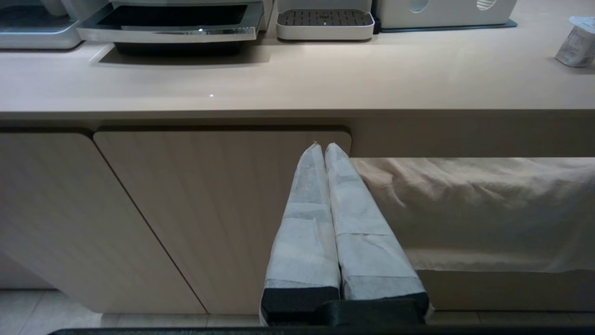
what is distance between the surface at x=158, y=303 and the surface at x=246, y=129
826 mm
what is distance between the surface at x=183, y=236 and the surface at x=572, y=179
934 mm
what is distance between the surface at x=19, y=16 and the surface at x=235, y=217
596 mm
